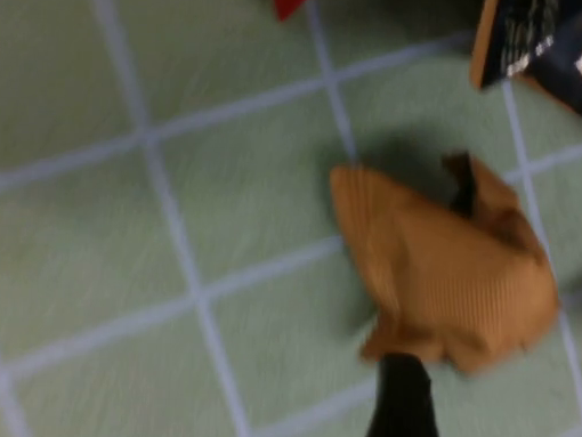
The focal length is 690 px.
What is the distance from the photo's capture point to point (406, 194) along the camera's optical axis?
16.9 centimetres

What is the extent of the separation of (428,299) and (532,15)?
0.074 m

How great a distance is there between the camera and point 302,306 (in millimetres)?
182

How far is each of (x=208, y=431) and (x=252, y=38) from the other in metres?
0.101

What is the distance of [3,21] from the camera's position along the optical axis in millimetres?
161

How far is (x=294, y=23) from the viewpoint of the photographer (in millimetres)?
179

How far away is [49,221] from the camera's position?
165mm

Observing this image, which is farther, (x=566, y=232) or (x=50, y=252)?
(x=566, y=232)

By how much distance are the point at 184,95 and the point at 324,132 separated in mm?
37

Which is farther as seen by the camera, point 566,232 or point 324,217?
point 566,232

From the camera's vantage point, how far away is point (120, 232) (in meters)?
0.169

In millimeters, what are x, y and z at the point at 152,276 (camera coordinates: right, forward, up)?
(-34, 172, -14)

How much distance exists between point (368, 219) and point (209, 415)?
0.213 feet

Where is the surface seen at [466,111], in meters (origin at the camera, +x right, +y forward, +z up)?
(0.049, 0.193, 0.030)

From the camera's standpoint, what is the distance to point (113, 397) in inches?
6.71

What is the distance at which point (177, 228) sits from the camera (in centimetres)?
17.3

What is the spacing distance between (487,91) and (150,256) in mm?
103

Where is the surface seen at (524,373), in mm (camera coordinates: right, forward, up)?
(69, 202, -46)

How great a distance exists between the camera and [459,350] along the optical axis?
168 millimetres

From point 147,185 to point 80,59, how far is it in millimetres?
33
